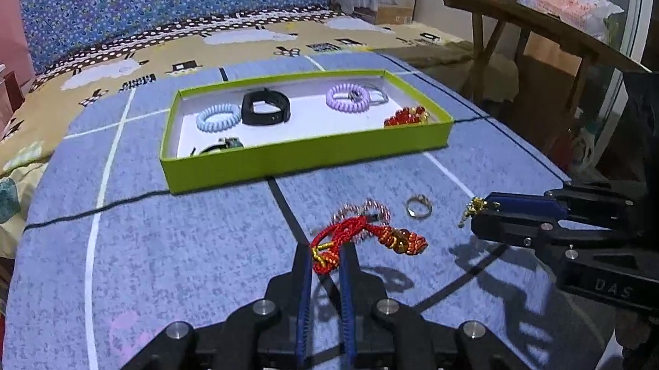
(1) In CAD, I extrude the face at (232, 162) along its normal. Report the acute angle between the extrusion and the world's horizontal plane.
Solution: 0°
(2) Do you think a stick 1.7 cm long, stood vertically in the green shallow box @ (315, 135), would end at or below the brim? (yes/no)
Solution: Yes
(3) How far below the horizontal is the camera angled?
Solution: 41°
